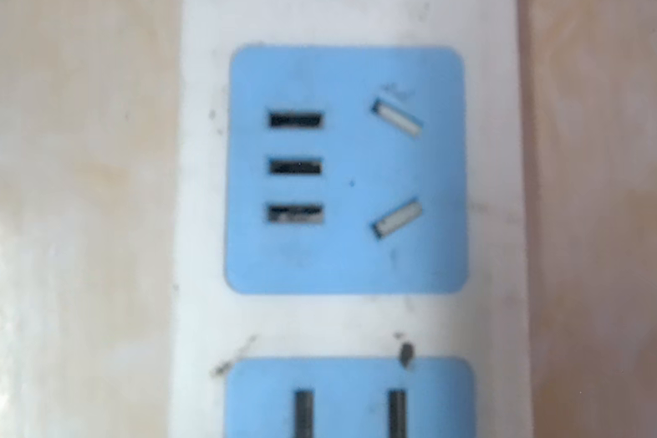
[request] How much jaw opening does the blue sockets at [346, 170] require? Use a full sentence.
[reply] A gripper closing on the blue sockets at [346, 170] needs an opening of about 34 millimeters.
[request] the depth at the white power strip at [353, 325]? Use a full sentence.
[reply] In camera coordinates, the white power strip at [353, 325] has a depth of 77 millimeters.
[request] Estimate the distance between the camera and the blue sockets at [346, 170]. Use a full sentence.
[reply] From the viewpoint of this photo, the blue sockets at [346, 170] are 80 millimeters away.
